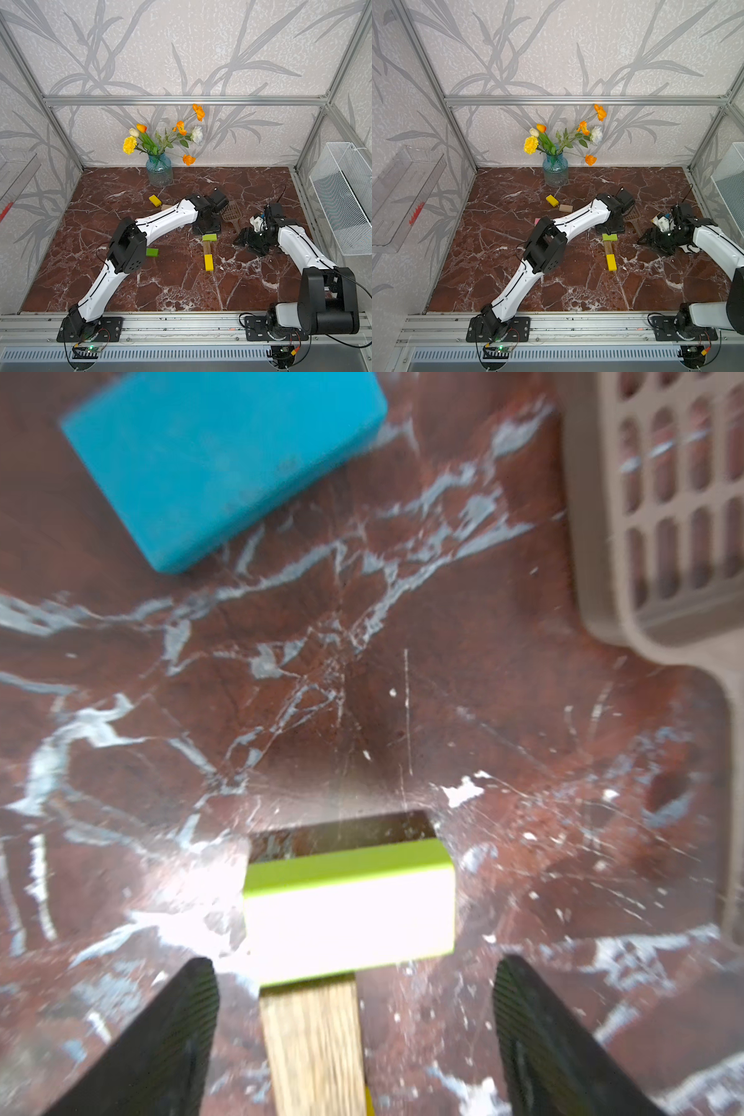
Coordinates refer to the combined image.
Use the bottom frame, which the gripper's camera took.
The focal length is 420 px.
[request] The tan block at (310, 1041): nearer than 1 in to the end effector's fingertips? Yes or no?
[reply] No
